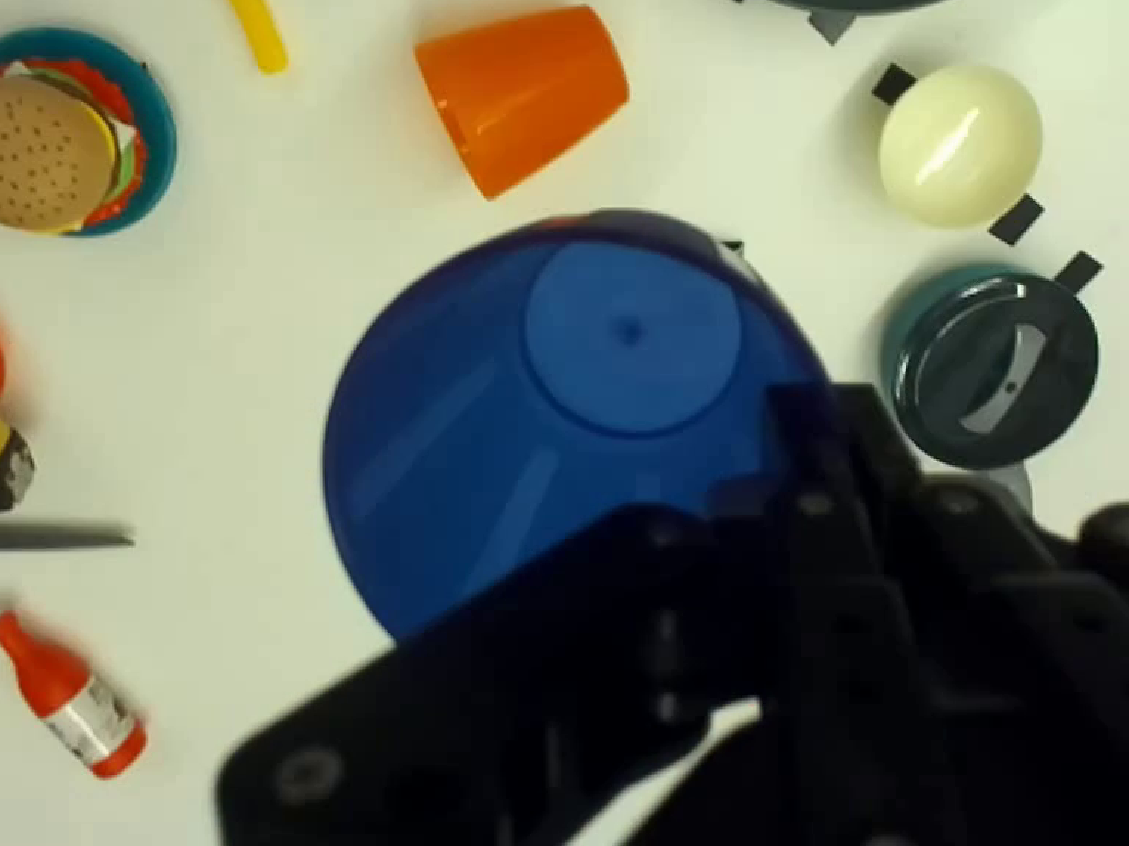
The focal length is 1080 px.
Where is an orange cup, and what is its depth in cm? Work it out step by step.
Location: (524, 76)
Edges: (446, 126), (613, 43)
Apparent span = √((613 − 446)² + (126 − 43)²) = 186 px
Real span ≈ 8.6 cm
Depth = focal length × real span ÷ apparent span = 1080 × 8.6 ÷ 186 = 49.9 cm
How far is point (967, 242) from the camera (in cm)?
57.8
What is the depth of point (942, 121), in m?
0.535
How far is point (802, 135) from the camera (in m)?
0.548
